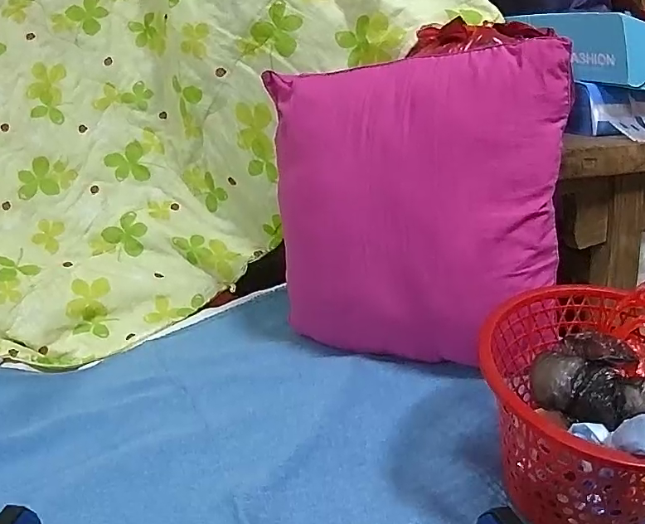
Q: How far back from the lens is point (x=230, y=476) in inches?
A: 18.6
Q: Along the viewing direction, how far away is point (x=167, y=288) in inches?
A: 38.6
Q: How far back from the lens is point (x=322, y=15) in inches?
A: 30.4
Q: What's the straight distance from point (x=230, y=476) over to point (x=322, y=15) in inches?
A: 27.5
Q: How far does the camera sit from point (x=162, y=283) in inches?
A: 38.6
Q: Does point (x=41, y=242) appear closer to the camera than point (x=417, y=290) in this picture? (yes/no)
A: no
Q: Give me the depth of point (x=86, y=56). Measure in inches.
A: 38.8
